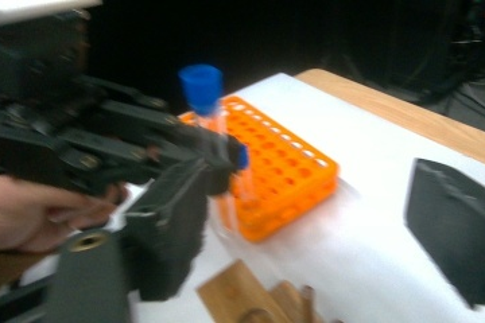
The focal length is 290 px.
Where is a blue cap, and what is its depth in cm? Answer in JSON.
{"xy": [200, 77], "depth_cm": 13.4}
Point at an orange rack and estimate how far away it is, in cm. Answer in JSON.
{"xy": [294, 171], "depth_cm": 32.1}
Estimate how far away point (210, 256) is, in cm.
30.6
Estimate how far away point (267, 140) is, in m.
0.37
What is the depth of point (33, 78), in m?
0.15
